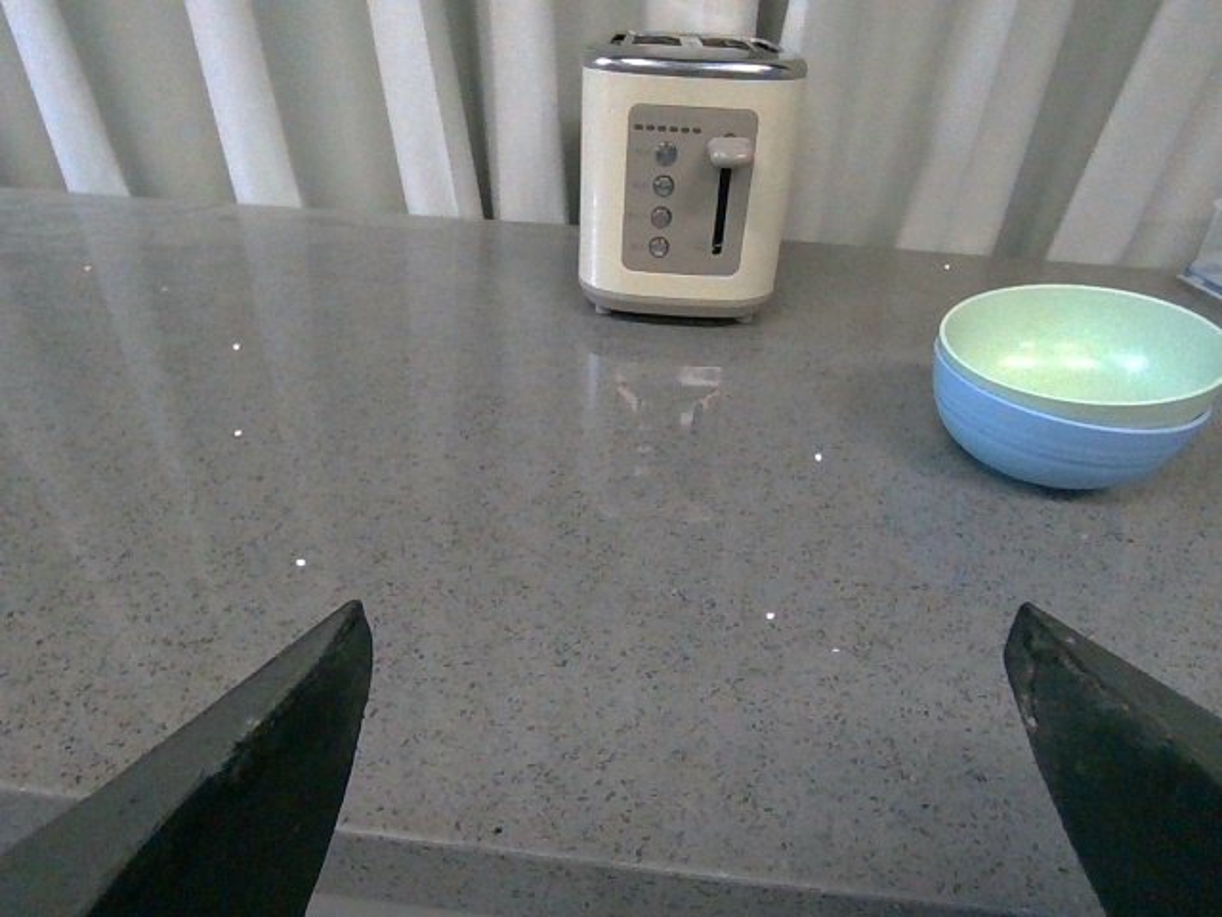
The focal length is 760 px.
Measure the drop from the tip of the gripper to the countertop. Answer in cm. about 15.1 cm
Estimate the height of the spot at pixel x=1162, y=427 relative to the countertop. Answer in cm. about 5.8 cm
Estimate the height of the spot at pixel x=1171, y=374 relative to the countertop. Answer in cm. about 5.5 cm
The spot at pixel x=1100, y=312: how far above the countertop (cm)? about 7.2 cm
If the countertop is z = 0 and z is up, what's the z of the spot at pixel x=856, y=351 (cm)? about 0.0 cm
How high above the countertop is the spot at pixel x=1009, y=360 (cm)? about 3.8 cm
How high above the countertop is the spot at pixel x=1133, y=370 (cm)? about 4.8 cm
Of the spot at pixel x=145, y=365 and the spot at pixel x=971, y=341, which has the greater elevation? the spot at pixel x=971, y=341
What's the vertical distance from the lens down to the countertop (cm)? about 22.3 cm
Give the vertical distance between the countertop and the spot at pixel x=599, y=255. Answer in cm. about 5.6 cm
